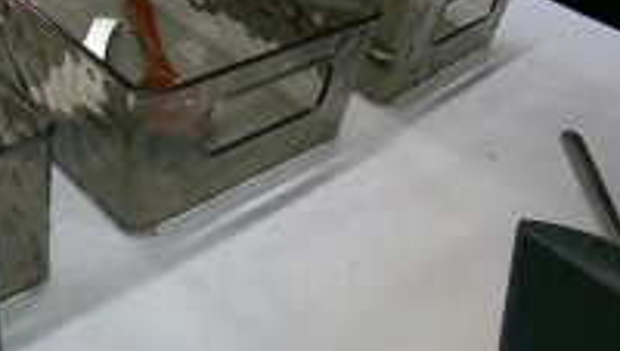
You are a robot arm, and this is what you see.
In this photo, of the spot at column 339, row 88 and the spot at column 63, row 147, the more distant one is the spot at column 339, row 88.
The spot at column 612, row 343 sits 82 mm from the camera.
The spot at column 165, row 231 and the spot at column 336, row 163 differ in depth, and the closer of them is the spot at column 165, row 231.
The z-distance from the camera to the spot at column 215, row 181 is 316 mm.
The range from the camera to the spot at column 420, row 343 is 289 mm.
